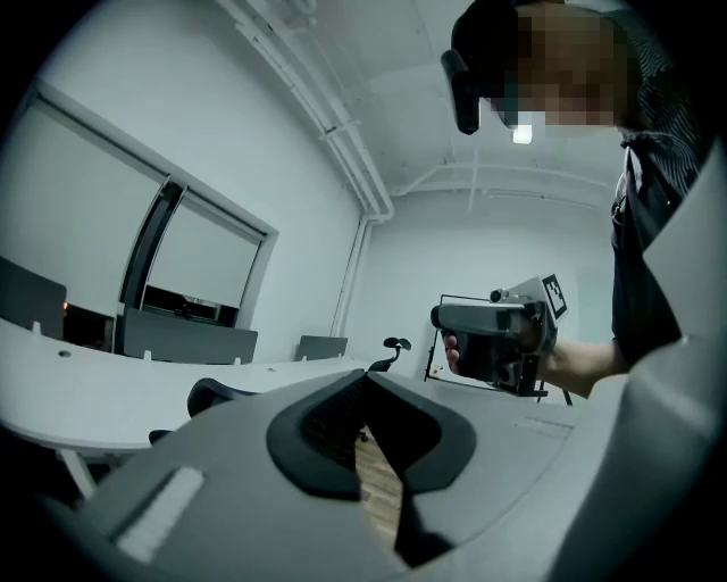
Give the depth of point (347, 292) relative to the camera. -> Around 2254 mm.
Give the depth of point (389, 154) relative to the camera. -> Around 2169 mm.
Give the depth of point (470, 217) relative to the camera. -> Around 2144 mm.
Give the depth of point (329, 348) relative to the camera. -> Around 1870 mm.
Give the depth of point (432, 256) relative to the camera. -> Around 2216 mm.
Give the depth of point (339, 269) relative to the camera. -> Around 2120 mm.
